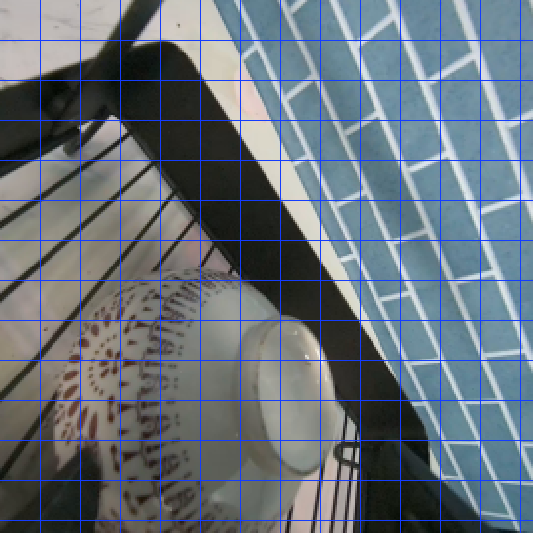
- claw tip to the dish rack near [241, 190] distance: 141 millimetres
